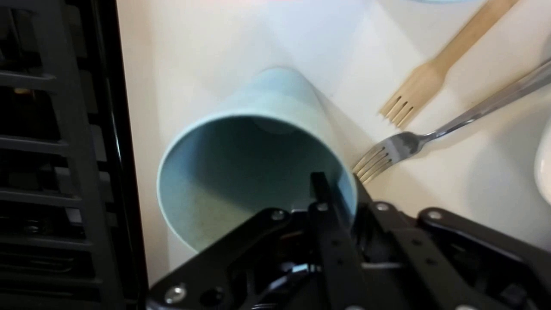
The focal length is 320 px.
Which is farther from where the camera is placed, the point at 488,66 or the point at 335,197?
the point at 488,66

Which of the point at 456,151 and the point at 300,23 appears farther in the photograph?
the point at 456,151

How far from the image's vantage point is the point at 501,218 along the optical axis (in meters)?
0.30

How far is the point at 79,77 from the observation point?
219 millimetres

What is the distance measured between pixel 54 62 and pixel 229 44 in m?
0.12

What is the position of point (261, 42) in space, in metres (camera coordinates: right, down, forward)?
(-0.012, -0.085, 0.234)

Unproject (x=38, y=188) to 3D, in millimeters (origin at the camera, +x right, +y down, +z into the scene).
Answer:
(-212, 28, 280)

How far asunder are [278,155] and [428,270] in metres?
0.17

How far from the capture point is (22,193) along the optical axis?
271 millimetres

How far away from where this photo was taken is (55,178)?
278mm

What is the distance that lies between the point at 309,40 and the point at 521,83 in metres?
0.16

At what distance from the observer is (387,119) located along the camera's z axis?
0.26 meters

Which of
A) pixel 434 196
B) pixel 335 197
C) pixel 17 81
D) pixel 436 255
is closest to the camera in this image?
pixel 436 255

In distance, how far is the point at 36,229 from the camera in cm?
30.4

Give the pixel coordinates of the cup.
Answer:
(241, 159)

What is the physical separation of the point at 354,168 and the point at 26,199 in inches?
11.29

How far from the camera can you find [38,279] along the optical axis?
1.091 ft

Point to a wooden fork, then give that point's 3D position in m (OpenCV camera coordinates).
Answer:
(430, 77), at (0.116, -0.060, 0.240)

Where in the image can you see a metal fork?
(400, 148)

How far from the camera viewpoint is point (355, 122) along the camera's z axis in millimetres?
262
